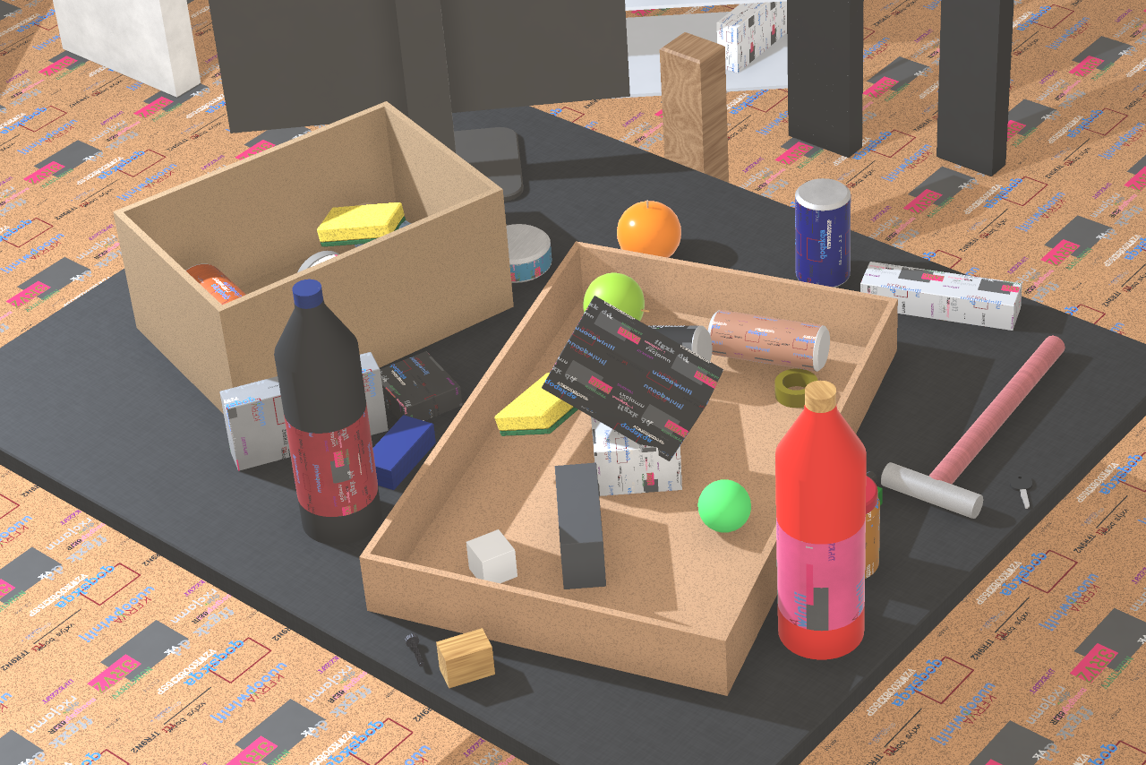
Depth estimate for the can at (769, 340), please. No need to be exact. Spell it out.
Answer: two hundred ninety-two centimetres
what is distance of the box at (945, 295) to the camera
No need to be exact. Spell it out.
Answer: three hundred one centimetres
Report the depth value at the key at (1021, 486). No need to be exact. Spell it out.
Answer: two hundred seventy-eight centimetres
